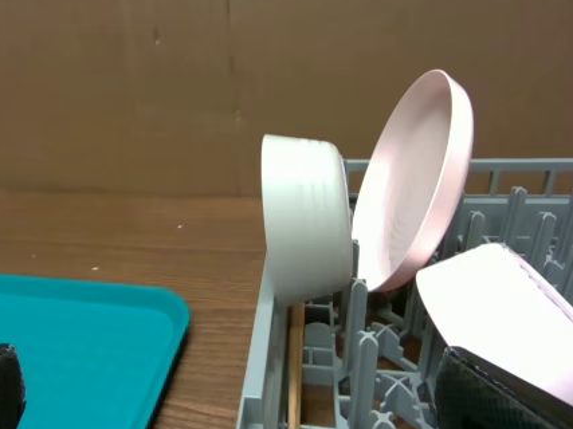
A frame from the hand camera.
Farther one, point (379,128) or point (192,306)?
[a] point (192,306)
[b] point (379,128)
b
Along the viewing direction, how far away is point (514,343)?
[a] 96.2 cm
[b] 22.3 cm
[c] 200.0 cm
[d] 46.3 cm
b
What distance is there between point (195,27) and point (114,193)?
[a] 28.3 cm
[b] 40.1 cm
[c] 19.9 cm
a
